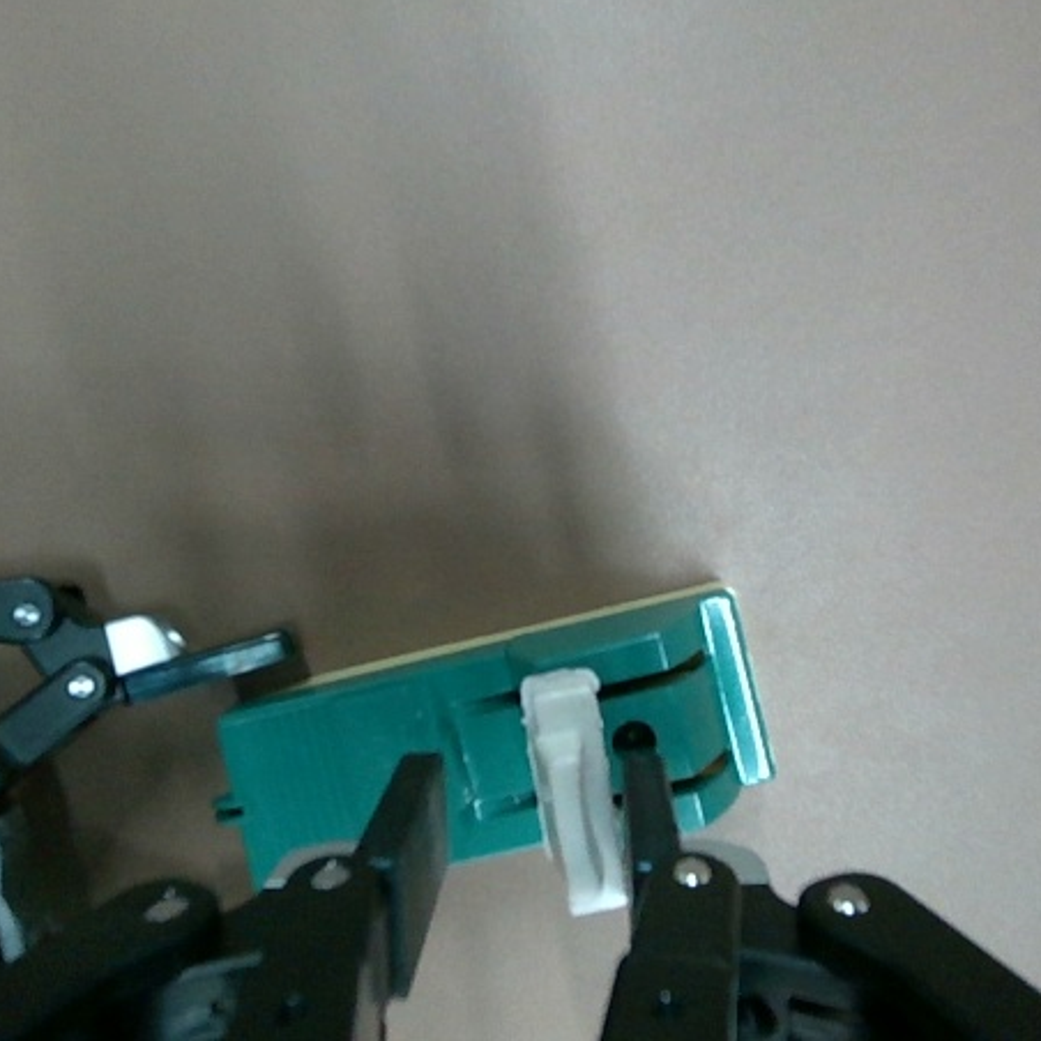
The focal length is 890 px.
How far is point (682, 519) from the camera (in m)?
0.223
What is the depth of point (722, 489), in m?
0.223
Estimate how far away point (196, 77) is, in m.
0.224
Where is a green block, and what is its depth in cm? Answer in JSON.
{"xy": [312, 751], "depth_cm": 19.5}
